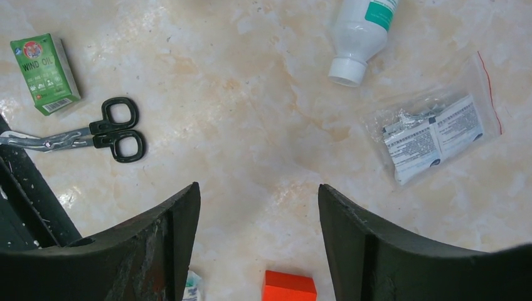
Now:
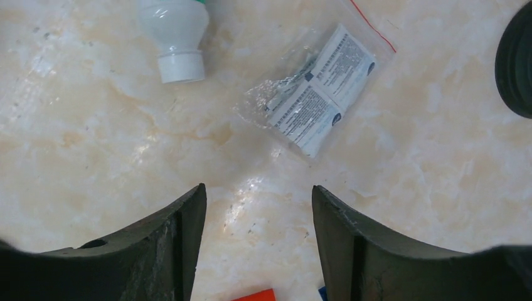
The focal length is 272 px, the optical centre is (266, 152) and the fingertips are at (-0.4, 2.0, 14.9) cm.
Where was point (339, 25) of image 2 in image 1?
[470, 94]
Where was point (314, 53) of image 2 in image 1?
[441, 106]
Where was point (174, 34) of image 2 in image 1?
[359, 46]
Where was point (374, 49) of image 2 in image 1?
[487, 123]
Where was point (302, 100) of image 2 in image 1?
[418, 135]
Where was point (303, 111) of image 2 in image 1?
[414, 145]
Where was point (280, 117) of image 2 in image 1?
[394, 141]
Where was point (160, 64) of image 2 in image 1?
[334, 62]
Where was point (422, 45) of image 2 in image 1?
[526, 138]
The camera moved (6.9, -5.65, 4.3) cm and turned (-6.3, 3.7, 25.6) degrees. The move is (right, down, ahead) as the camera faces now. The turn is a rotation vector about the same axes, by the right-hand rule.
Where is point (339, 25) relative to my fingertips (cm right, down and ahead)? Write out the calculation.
Match in image 1: (470, 94)
Lens distortion: small
Without the rotation = (470, 94) rotated by (6.3, -3.7, -25.6) degrees = (402, -14)
Parallax in x = 402 - 339 = 63 px
Pixels from centre = 402 - 266 = 136 px
Depth = (focal length · move right - pixels from centre · move ahead) / parallax = (272 · 6.9 - 136 · 4.3) / 63 = (1876.8 - 584.8) / 63 = 1292 / 63 = 20.5 cm
Right of the camera = (x - centre x) · depth / focal length = (339 - 266) · 20.5 / 272 = 5.5 cm
Down from the camera = (y - centre y) · depth / focal length = (25 - 152) · 20.5 / 272 = -9.6 cm
From the fingertips = (right, down, depth) - fingertips = (5.5, -9.6, 20.5) - (-0.4, 2.0, 14.9) = (5.9, -11.6, 5.6) cm
Is that point where the fingertips would close? no
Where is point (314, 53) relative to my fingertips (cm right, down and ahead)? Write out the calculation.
Match in image 1: (441, 106)
Lens distortion: small
Without the rotation = (441, 106) rotated by (6.3, -3.7, -25.6) degrees = (381, 9)
Parallax in x = 381 - 314 = 67 px
Pixels from centre = 381 - 266 = 115 px
Depth = (focal length · move right - pixels from centre · move ahead) / parallax = (272 · 6.9 - 115 · 4.3) / 67 = (1876.8 - 494.5) / 67 = 1382.3 / 67 = 20.6 cm
Right of the camera = (x - centre x) · depth / focal length = (314 - 266) · 20.6 / 272 = 3.6 cm
Down from the camera = (y - centre y) · depth / focal length = (53 - 152) · 20.6 / 272 = -7.5 cm
From the fingertips = (right, down, depth) - fingertips = (3.6, -7.5, 20.6) - (-0.4, 2.0, 14.9) = (4.0, -9.5, 5.7) cm
Is that point where the fingertips would close? no
